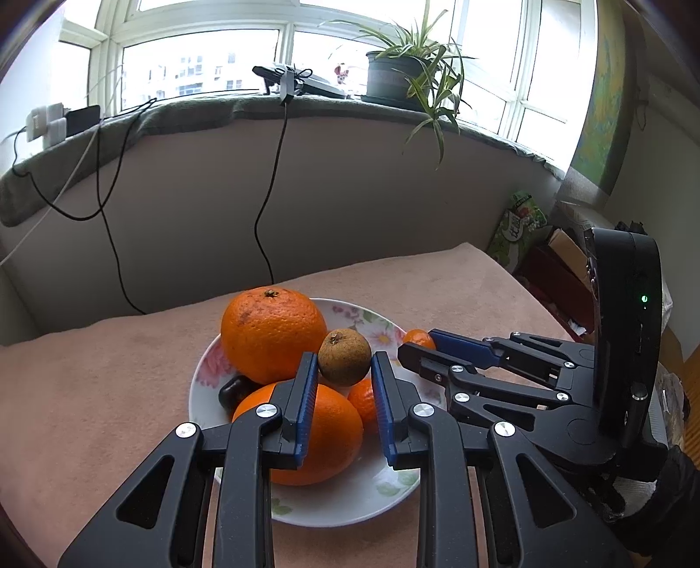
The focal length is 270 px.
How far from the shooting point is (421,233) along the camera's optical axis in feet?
1.891

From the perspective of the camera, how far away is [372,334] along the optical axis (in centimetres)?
22.8

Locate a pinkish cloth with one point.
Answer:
(88, 393)

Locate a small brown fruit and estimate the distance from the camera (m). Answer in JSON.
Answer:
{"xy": [344, 356], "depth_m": 0.108}

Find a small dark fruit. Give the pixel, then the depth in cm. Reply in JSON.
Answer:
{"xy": [233, 391], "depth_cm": 15.7}

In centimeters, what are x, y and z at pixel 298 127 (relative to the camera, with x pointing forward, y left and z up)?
(31.9, 6.5, 22.5)

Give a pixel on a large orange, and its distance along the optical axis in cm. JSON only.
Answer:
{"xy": [274, 334], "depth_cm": 15.2}

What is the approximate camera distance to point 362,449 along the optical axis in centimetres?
16.2

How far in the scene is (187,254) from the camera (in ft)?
1.148

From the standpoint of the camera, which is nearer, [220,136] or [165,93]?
[220,136]

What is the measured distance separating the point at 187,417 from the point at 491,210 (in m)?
0.792

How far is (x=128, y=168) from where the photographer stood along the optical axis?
232 mm

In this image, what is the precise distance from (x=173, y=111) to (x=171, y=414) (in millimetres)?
334

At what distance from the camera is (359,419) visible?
0.147 metres

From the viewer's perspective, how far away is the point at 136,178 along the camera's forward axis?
0.246 meters

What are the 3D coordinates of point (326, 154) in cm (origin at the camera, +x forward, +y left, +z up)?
(36.3, 2.8, 20.3)

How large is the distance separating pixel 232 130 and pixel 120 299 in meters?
0.316

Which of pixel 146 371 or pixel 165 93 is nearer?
pixel 146 371

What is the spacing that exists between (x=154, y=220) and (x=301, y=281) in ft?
0.753

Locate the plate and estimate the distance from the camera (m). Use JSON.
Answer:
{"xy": [350, 502], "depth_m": 0.124}

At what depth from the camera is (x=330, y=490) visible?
13.3cm

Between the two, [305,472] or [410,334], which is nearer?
[305,472]
